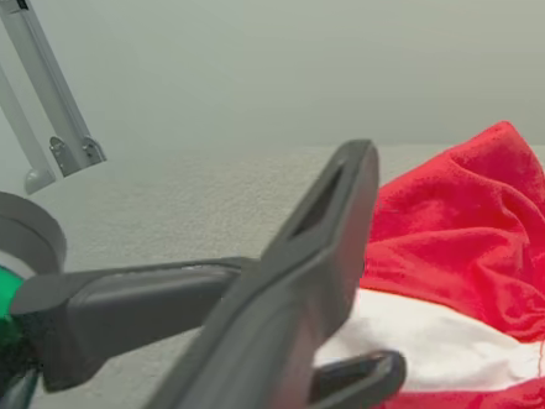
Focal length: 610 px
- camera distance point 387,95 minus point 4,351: 67.5 centimetres
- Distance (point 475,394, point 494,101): 64.9 centimetres
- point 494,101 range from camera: 76.3 centimetres
